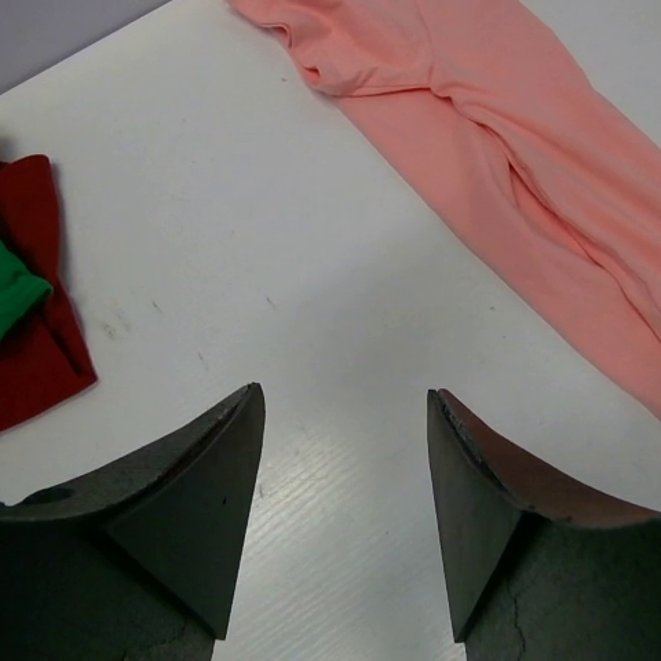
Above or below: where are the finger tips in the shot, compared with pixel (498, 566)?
above
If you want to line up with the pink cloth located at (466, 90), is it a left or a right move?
right
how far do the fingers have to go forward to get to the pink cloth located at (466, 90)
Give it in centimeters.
approx. 35.4 cm
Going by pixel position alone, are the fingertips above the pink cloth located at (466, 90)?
no
